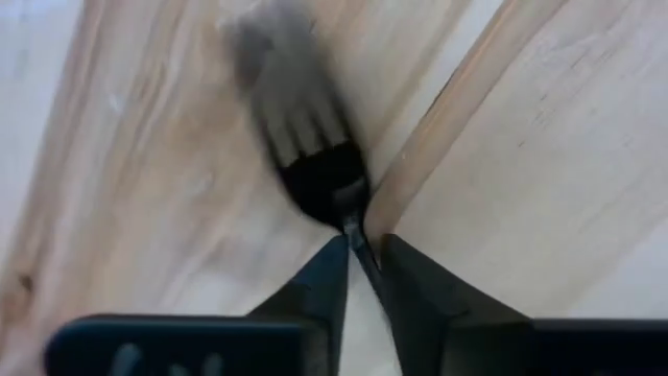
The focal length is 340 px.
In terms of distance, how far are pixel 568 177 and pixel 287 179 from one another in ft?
0.27

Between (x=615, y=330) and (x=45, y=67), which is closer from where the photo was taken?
(x=615, y=330)

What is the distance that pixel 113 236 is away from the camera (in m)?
0.10

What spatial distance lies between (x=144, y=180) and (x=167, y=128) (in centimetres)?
1.6

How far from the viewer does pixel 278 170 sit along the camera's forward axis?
9.0 centimetres

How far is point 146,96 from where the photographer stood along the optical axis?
0.279 ft

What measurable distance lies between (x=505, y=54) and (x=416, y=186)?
0.132 ft

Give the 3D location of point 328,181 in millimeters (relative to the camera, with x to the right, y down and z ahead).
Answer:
(-2, -3, 90)

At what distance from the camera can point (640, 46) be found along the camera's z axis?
0.280 feet

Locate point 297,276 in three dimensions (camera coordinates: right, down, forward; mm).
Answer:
(-8, 19, 74)

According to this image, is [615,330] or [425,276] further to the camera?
[425,276]

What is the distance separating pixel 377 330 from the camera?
11.2 cm

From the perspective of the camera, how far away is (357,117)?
0.09 m

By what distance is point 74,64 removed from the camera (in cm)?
8.3

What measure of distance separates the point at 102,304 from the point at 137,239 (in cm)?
2.9

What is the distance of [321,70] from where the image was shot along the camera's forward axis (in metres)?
0.08

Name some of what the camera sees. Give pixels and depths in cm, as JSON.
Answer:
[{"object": "black fork", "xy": [313, 157], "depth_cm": 8.8}]

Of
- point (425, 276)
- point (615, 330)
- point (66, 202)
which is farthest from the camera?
point (66, 202)
